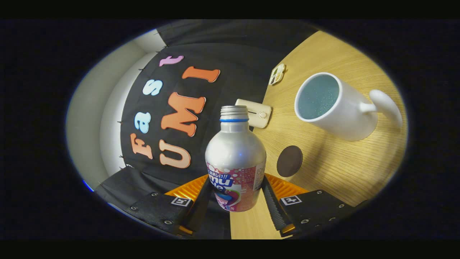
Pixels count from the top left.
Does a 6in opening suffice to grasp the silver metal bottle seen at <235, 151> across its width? yes
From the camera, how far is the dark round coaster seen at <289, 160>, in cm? 28cm
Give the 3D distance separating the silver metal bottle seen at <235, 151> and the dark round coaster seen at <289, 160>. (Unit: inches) 9in
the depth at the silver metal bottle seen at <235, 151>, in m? 0.10m
